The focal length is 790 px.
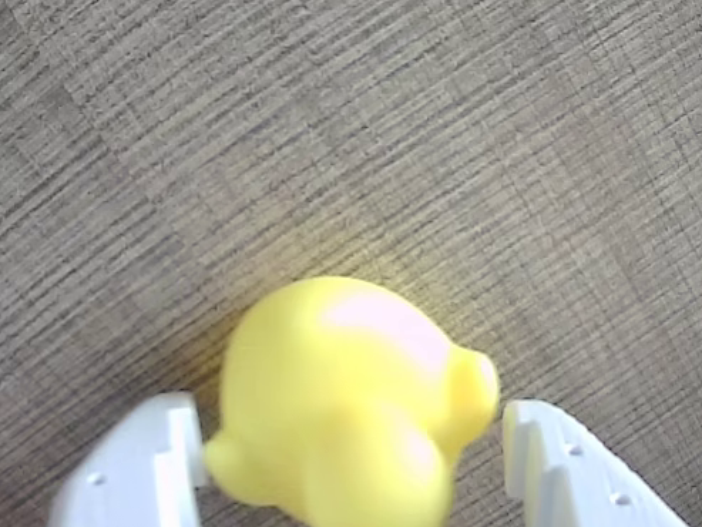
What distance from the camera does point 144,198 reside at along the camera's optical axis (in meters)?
0.086

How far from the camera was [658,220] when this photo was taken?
98 mm

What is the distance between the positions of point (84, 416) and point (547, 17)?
7.8cm

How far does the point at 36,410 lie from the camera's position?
0.096 m

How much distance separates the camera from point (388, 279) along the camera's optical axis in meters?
0.096

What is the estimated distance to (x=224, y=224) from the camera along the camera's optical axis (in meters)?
0.089

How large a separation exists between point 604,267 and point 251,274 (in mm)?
46

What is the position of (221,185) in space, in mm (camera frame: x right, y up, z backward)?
(-15, 9, -87)

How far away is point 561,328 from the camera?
10.3 cm

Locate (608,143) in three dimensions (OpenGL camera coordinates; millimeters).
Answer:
(32, 15, -92)

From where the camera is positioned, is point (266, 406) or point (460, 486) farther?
point (460, 486)

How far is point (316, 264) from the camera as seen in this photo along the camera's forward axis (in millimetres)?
93

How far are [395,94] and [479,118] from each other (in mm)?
10

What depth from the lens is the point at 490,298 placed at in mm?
99

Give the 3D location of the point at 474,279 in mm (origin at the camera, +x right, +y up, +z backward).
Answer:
(15, -2, -97)

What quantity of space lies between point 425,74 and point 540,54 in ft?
0.046

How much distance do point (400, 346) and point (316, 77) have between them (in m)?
0.031

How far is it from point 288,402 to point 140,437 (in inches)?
0.71

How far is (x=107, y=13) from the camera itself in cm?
7.7
